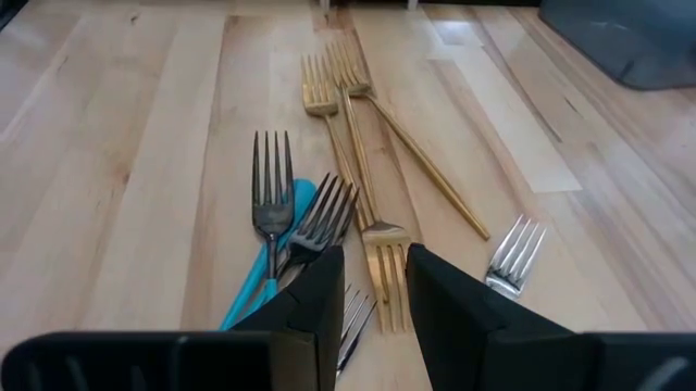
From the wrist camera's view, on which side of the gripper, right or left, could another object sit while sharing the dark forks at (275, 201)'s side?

Left

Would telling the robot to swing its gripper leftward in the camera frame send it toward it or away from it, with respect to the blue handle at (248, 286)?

Toward it

